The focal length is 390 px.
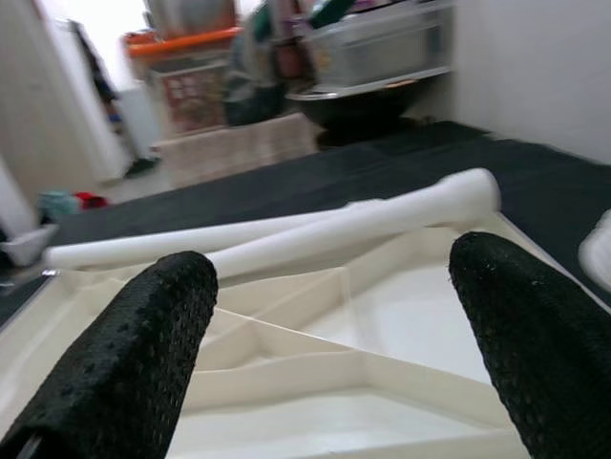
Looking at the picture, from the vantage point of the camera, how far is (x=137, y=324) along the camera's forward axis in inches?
2.62

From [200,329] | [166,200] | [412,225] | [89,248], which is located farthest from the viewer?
[166,200]

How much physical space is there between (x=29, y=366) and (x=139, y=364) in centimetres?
35.3

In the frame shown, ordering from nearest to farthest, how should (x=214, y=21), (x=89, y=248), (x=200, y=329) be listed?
(x=200, y=329) < (x=89, y=248) < (x=214, y=21)

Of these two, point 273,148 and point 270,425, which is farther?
point 273,148

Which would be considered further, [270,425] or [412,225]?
[412,225]

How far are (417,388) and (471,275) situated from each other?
6.85 inches

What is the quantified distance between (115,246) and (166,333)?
41.9 cm

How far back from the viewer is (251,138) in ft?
3.911

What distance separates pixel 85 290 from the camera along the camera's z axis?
41.5 cm

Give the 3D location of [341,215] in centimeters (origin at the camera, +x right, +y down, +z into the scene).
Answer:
(3.3, -1.8, 38.3)

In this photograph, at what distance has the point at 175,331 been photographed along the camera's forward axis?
0.251ft

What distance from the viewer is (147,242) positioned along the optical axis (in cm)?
44.0

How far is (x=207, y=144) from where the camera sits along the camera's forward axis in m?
1.189

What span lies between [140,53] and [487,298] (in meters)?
1.247

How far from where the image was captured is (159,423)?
2.77 inches

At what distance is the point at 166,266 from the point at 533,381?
2.96 inches

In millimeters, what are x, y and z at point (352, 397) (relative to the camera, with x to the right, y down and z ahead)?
(30, 108, 258)

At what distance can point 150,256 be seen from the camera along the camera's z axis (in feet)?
1.429

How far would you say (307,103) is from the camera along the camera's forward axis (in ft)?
2.954

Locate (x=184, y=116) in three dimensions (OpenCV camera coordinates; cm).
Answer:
(-37.5, -35.8, 117.7)

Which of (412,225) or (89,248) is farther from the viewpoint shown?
(89,248)

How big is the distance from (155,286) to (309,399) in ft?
0.709
